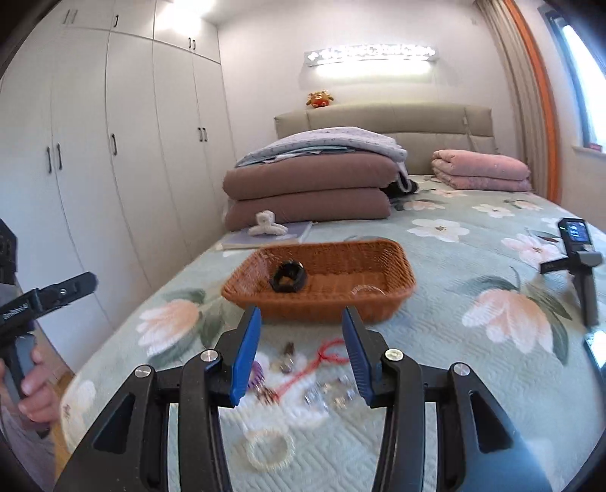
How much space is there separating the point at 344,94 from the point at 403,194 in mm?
1276

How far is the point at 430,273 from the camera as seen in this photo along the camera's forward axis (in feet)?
1.335

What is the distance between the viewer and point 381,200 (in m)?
0.748

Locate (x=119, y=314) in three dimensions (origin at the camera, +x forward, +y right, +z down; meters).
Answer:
(0.914, -0.959, 0.329)

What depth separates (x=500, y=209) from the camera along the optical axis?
705 millimetres

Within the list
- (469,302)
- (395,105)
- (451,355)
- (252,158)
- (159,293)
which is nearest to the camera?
(451,355)

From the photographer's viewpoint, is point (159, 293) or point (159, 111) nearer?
point (159, 293)

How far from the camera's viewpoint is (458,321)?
0.277 m

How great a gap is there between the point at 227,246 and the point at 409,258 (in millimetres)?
529

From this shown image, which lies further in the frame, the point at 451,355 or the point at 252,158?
the point at 252,158

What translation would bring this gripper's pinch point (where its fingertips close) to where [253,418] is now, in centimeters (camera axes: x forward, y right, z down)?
(7.6, -5.5, 14.8)

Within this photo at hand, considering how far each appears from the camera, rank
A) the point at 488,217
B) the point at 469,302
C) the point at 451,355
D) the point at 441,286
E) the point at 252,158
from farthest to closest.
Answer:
1. the point at 252,158
2. the point at 488,217
3. the point at 441,286
4. the point at 469,302
5. the point at 451,355

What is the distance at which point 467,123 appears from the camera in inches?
52.13

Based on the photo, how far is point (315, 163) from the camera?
29.98 inches

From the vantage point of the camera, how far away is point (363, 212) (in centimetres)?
75.9

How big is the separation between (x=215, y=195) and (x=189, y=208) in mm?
352

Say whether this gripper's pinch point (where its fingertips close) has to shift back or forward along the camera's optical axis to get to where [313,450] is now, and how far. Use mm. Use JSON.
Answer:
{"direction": "forward", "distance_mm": 34}

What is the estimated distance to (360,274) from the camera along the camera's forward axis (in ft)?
1.418

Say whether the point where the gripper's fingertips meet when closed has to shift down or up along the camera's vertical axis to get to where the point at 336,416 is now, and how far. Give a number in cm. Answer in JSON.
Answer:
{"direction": "down", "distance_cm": 13.7}

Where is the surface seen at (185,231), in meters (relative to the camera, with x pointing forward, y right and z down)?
(1.472, -0.811, -0.145)

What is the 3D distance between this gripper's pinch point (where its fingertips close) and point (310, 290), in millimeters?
281

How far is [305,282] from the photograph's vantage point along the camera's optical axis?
0.406 meters

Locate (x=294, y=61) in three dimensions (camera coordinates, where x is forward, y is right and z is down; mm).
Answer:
(1587, -72, -1728)

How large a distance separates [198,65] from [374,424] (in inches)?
93.14

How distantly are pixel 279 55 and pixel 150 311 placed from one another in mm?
2274

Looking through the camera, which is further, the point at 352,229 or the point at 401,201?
the point at 401,201

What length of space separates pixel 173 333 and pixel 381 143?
872mm
